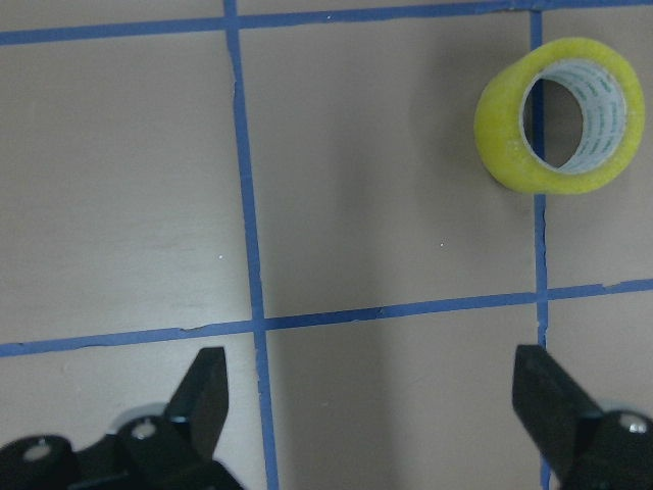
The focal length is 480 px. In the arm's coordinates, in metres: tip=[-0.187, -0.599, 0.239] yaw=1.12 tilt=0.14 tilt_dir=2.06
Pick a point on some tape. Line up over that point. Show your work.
Tape: pixel (602, 81)
Going straight down, the gripper lands at: (332, 265)
Gap right in the picture ≈ 0.200 m
Gap up in the picture ≈ 0.137 m
Picture right, in the arm's axes = (cos(yaw), sin(yaw)) = (cos(1.12), sin(1.12)) = (0.436, 0.900)
Picture up, in the arm's axes = (-sin(yaw), cos(yaw)) = (-0.900, 0.436)
Move = gap right × picture right + gap up × picture up = 0.200 × (0.436, 0.900) + 0.137 × (-0.900, 0.436) = (-0.036, 0.240) m
Target = tip + move = (-0.187, -0.599) + (-0.036, 0.240) = (-0.223, -0.359) m
Distance to move = √((-0.036)² + 0.240²) = 0.243 m
Lined up before the move (within 0.02 m)? 0.243 ≥ 0.02, so no
